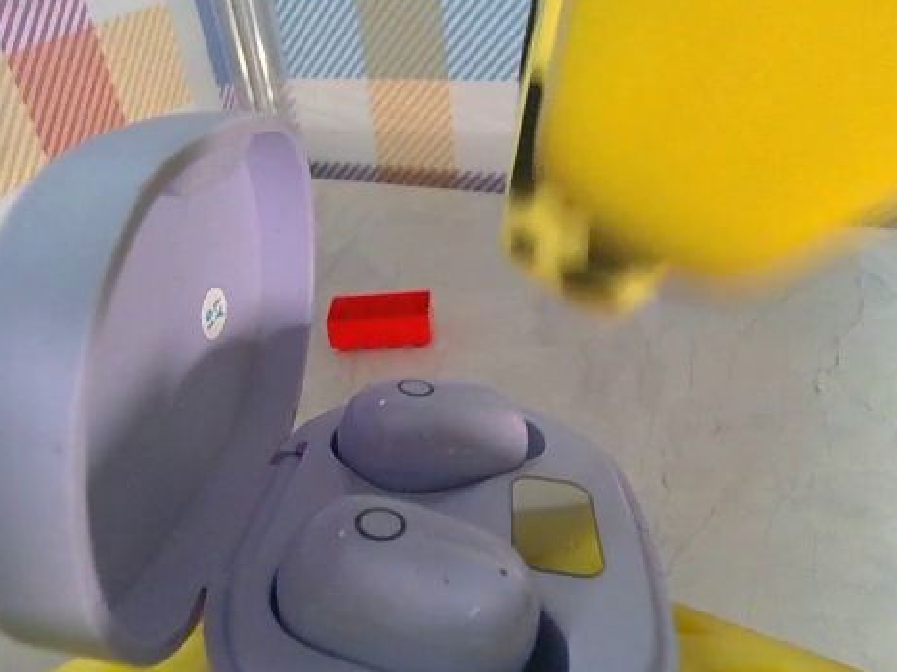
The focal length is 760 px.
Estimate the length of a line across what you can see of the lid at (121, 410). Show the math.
True size ≈ 4.1 cm
Opposite edges: (79, 651), (173, 116)
Size in the image = √((173 − 79)² + (651 − 116)²) = 543 px
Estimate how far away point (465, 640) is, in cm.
5.4
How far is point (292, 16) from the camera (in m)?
0.731
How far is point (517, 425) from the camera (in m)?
0.083
